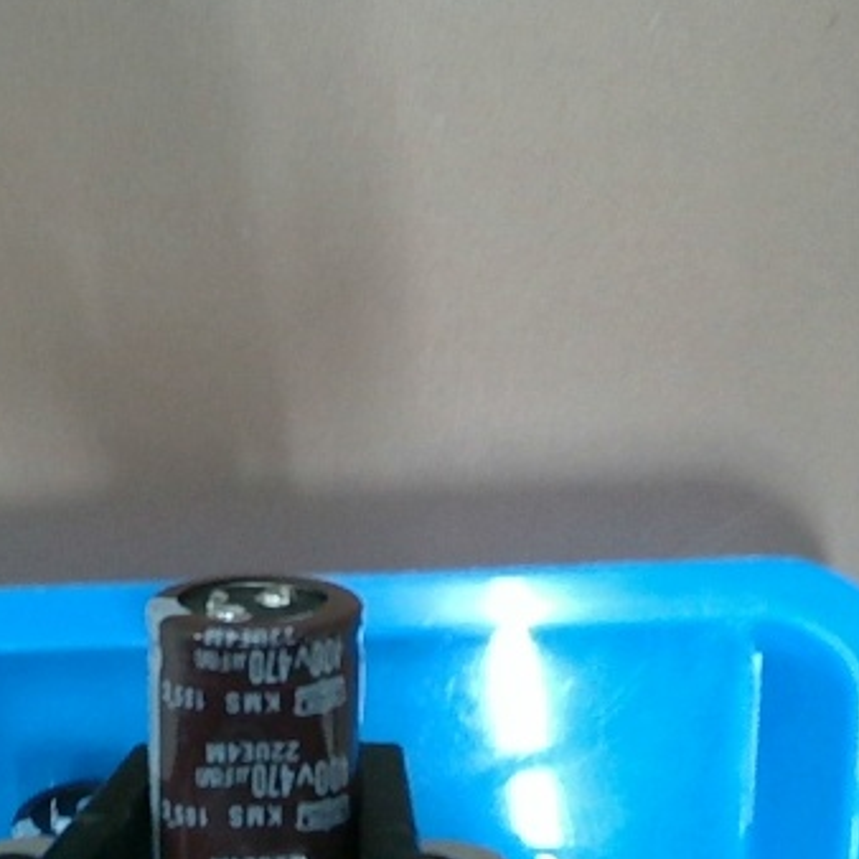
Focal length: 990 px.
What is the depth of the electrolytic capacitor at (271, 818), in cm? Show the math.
Real span ≈ 2.7 cm
Opposite edges: (149, 816), (353, 820)
Span in pixels = √((353 − 149)² + (820 − 816)²) = 204 px
Distance = focal length × real span ÷ span in pixels = 990 × 2.7 ÷ 204 = 13.1 cm
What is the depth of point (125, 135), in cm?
22.4
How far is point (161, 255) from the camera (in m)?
0.229
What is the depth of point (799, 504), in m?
0.241
